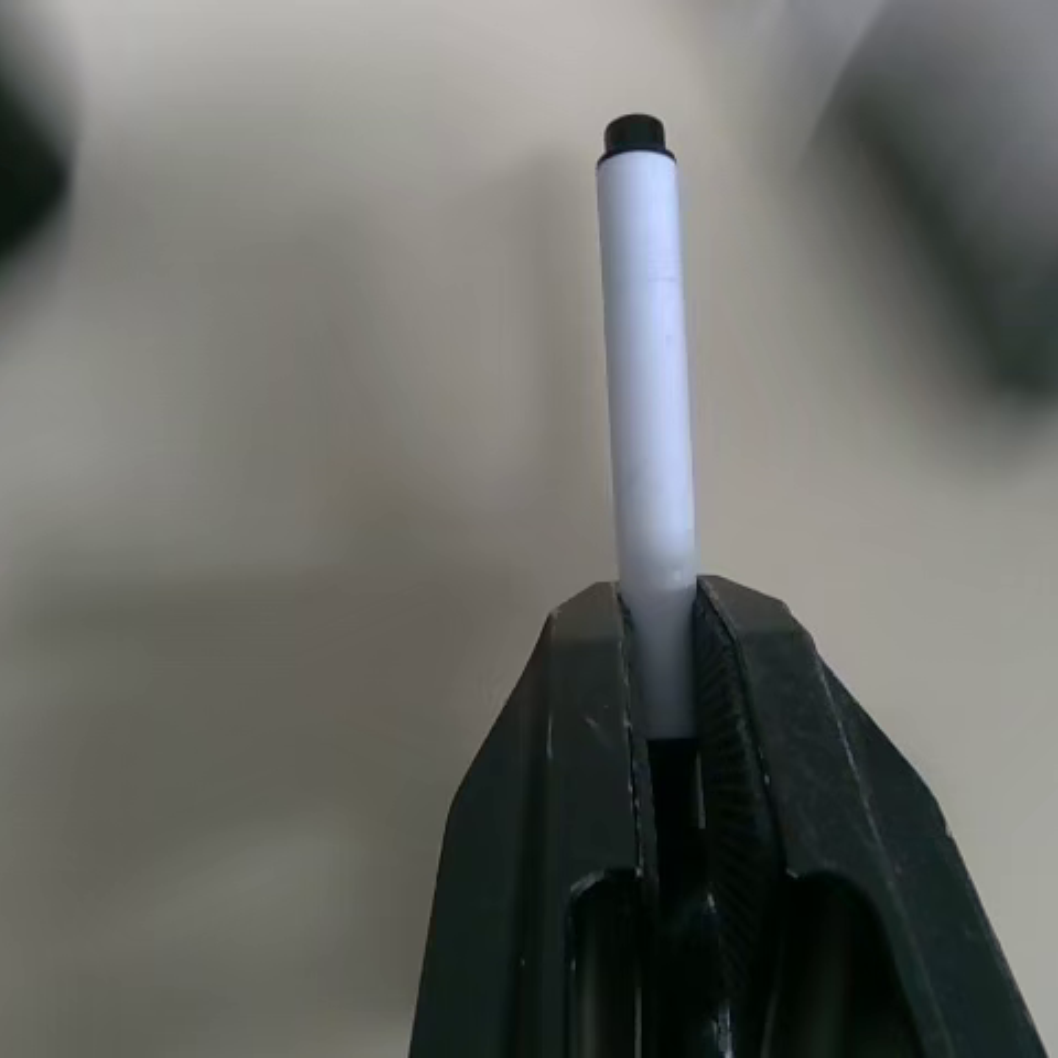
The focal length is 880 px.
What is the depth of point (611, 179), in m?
0.092
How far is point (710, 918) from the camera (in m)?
0.074
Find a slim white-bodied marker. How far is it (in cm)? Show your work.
Position in the image: (638, 197)
Edge pixels: (633, 115), (666, 738)
Apparent size = √((666 − 633)² + (738 − 115)²) = 624 px
Physical size ≈ 6.5 cm
Depth = focal length × physical size / apparent size = 880 × 6.5 / 624 = 9.2 cm
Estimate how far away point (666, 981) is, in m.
0.073
